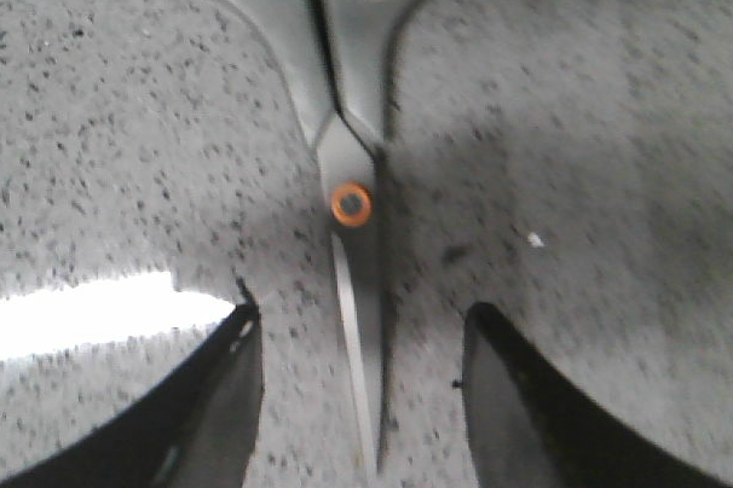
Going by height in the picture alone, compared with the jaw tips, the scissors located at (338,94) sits higher.
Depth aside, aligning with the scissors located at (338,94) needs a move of 0.8 cm to the left and 3.6 cm up.
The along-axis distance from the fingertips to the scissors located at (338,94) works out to 6.6 cm.
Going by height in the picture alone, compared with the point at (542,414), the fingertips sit higher.
